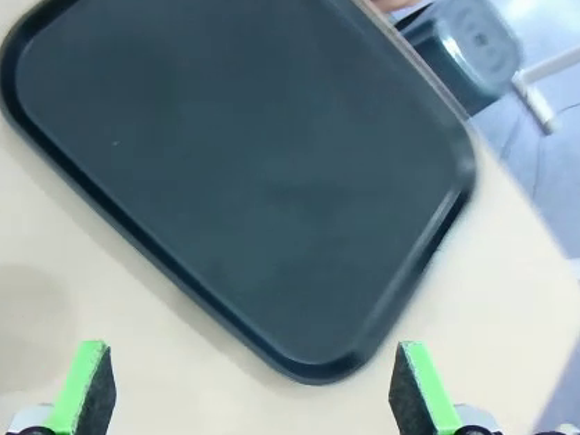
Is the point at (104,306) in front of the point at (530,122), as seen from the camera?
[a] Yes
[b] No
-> [a]
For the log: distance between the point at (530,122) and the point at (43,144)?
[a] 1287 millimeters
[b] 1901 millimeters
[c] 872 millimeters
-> [b]
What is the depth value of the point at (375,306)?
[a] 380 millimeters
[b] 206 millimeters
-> [a]
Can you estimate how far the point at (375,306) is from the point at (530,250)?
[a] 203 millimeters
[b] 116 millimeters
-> [a]
